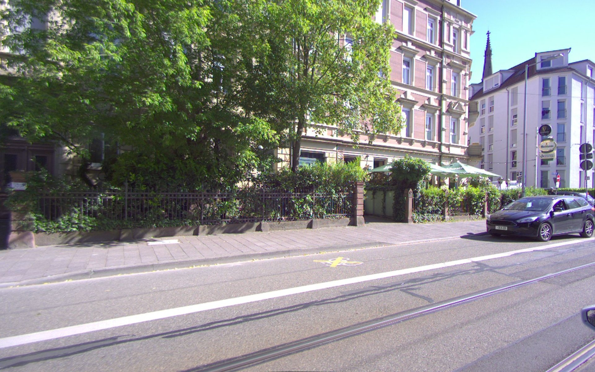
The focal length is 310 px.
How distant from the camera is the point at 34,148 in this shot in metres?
11.7

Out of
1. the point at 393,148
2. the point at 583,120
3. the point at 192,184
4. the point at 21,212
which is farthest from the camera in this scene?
the point at 583,120

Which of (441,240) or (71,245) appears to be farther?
(441,240)

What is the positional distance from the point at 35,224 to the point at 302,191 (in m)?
7.29

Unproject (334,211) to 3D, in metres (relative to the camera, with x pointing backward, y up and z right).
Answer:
(-11.90, -0.86, 1.36)

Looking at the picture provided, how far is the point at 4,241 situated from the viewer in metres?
7.31

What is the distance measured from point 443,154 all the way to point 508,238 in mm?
15346

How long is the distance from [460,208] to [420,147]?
6.01 metres

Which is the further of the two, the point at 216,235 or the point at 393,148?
the point at 393,148

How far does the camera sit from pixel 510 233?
11.4 meters

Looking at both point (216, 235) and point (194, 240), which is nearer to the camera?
point (194, 240)

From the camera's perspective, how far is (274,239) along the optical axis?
8.35 meters

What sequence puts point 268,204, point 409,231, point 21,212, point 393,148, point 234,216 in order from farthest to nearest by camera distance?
1. point 393,148
2. point 409,231
3. point 268,204
4. point 234,216
5. point 21,212

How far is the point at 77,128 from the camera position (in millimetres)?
7189

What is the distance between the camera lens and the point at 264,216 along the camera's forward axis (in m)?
10.1

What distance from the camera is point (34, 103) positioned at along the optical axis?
6.89m

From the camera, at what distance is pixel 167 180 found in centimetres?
857

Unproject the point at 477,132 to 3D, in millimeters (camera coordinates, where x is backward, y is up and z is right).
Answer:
(-46872, 8210, 27271)

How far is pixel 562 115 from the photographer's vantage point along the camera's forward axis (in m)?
36.3

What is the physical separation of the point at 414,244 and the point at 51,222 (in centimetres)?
941

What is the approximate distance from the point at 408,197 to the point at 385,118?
4340mm

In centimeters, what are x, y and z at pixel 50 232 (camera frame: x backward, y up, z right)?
(-721, -101, -588)

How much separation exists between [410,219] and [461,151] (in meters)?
15.4
